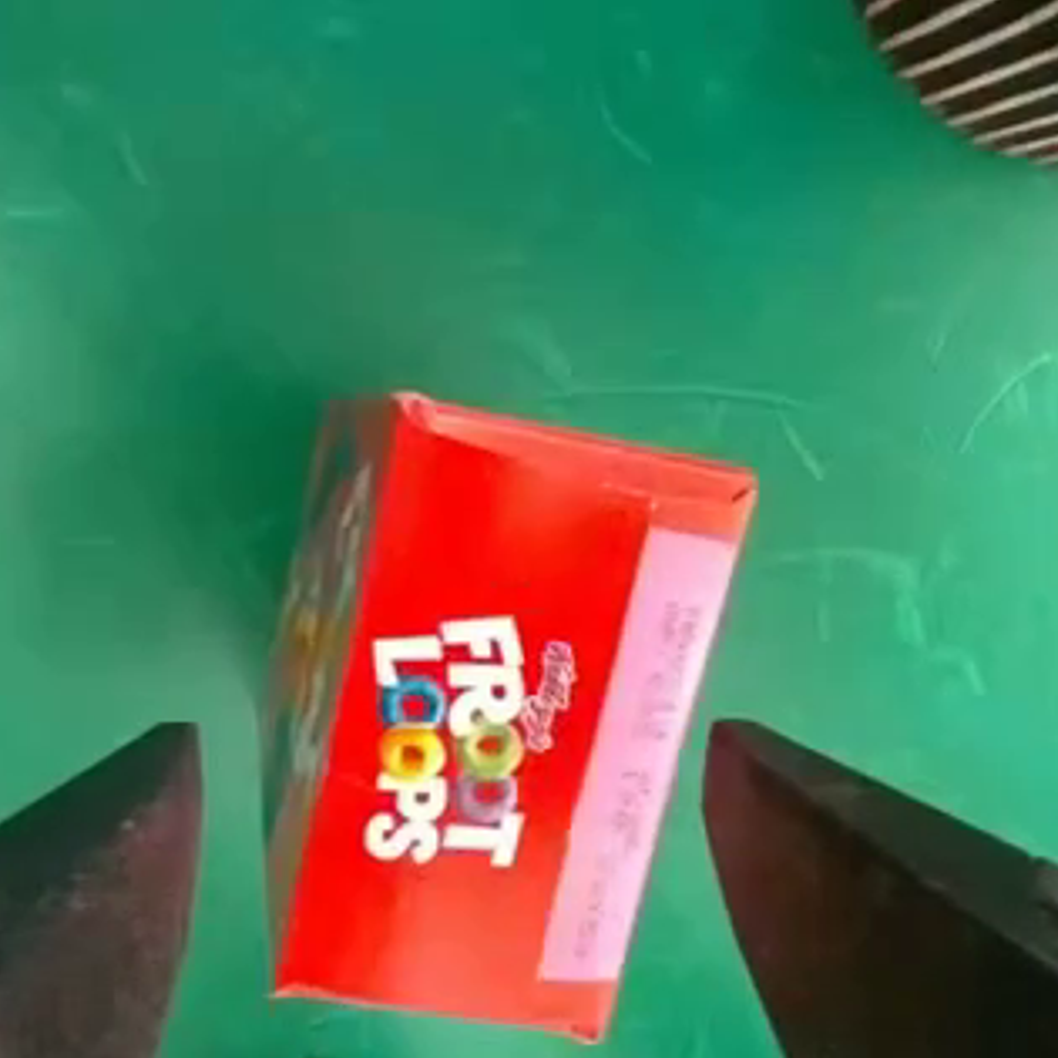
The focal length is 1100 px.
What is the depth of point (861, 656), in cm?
25.2
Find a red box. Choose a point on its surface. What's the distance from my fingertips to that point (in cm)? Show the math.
Where the fingertips would meet: at (478, 787), depth ≈ 10.9 cm
Red box: at (512, 569), depth ≈ 11.7 cm
Forward = object depth - fingertip depth = 11.7 - 10.9 = 0.8 cm
Right of the fingertips ≈ 0.4 cm
Down from the fingertips ≈ -2.2 cm
Straight-line distance = sqrt(forward^2 + right^2 + down^2) = sqrt(0.8^2 + 0.4^2 + (-2.2)^2) = 2.4 cm
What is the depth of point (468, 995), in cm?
12.6
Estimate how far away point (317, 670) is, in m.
0.14
